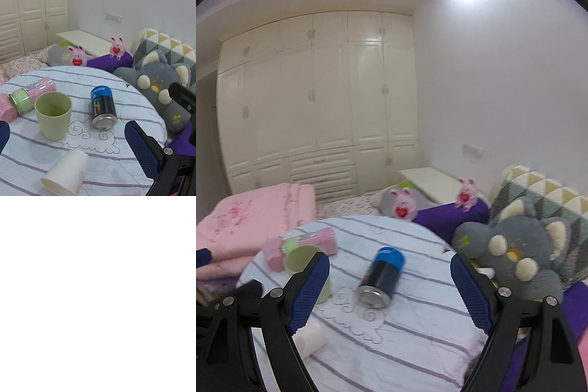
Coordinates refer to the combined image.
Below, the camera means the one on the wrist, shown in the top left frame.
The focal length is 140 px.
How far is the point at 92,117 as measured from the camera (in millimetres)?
386

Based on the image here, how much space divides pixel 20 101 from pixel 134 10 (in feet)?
4.24

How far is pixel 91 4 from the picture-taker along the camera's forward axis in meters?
1.46

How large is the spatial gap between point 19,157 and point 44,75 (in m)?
0.34

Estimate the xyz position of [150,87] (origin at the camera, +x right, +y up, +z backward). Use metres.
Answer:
(0.343, 0.059, -0.857)

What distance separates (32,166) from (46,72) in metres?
0.37

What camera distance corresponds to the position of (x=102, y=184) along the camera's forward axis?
0.25 m

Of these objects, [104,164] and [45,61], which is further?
[45,61]

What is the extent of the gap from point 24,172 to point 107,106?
0.24 m

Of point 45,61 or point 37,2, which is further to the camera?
point 37,2

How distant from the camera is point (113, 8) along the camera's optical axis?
50.34 inches

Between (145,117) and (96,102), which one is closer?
(96,102)

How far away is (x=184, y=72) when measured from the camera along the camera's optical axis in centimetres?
75.3

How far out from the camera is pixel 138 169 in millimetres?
282

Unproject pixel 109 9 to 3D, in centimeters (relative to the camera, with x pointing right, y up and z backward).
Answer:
(17.6, 96.2, -132.4)

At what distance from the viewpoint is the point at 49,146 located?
0.983 feet

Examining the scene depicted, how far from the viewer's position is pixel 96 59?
92.1cm
